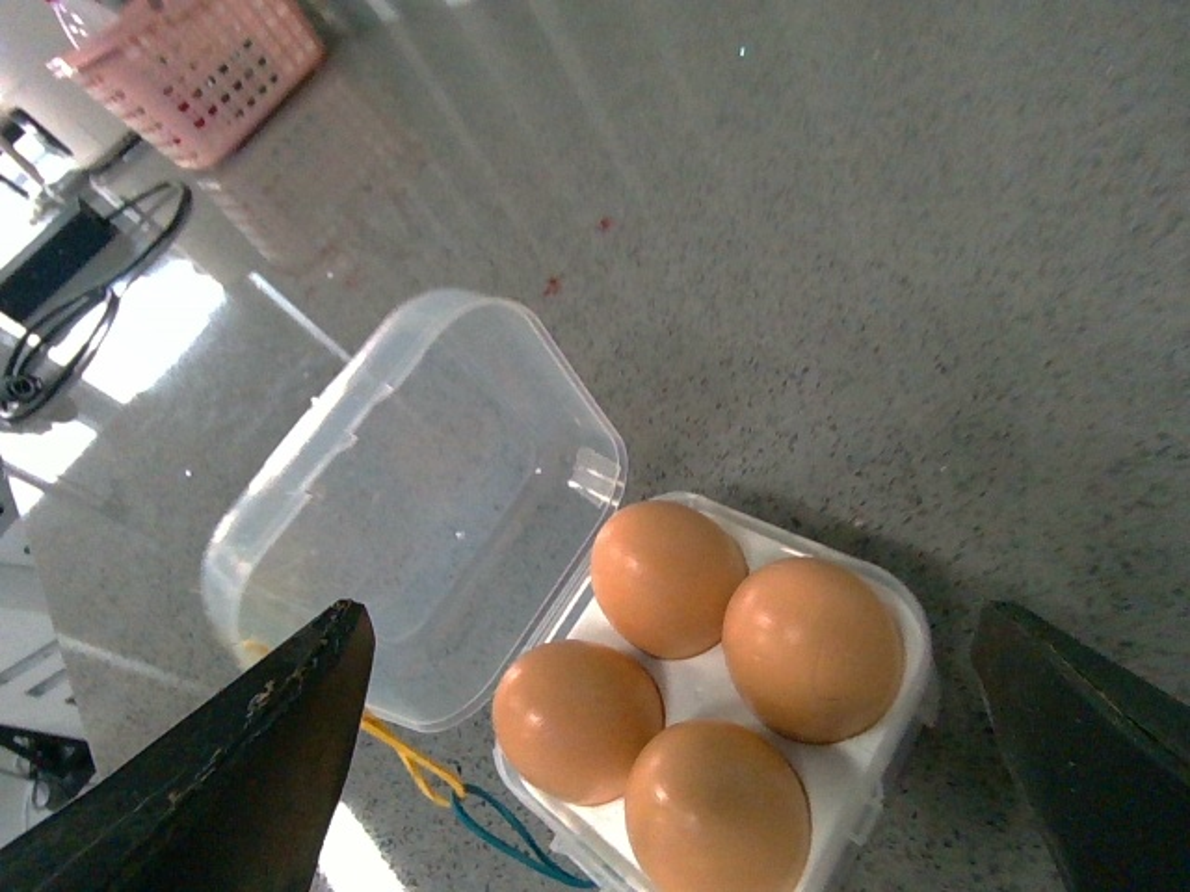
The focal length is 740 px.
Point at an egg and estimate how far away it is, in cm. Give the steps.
Pixel: (577, 707)
Endpoints: (534, 783), (613, 650)
Apparent size = √((613 - 534)² + (783 - 650)²) = 155 px
Actual size ≈ 3.9 cm
Distance = focal length · actual size / apparent size = 740 · 3.9 / 155 = 18.6 cm
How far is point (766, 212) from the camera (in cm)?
34.0
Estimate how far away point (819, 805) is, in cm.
16.5
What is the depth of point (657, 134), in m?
0.43
